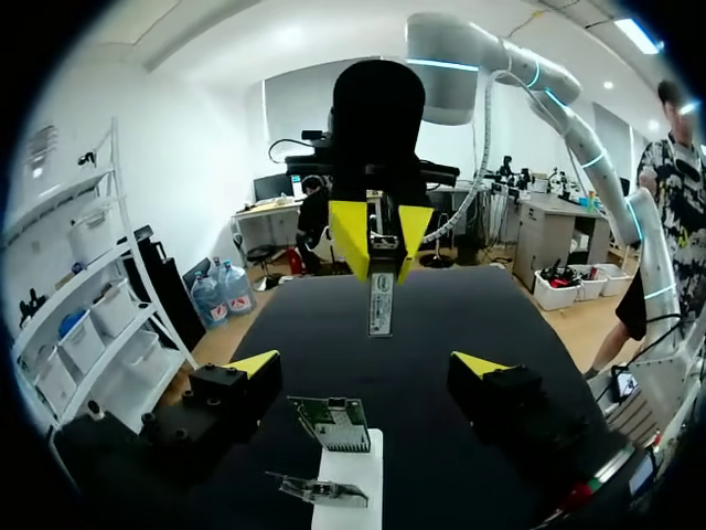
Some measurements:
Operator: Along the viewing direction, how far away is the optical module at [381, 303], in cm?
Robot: 12.1 cm.
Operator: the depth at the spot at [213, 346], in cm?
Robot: 148.7 cm.
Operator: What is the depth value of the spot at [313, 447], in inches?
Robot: 9.7 in.
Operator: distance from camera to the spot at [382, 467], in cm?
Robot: 21.3 cm.
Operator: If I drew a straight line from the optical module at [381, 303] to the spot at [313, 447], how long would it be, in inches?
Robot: 10.7 in.
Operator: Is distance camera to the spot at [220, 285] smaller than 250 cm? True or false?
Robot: True.
